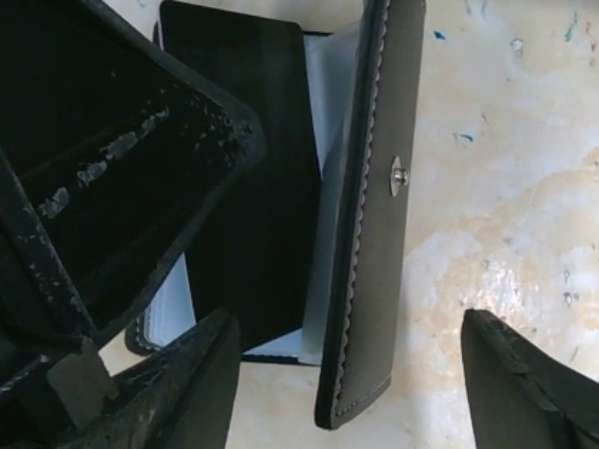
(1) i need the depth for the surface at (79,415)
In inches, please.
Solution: Roughly 3.2 in
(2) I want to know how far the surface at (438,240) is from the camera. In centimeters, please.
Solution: Roughly 19.3 cm
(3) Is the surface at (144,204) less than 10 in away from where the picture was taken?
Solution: Yes
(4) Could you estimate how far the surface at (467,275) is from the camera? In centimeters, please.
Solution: Roughly 19.1 cm
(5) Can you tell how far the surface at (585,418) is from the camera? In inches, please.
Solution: Roughly 3.1 in
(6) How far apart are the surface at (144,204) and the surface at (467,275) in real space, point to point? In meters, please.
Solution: Roughly 0.108 m
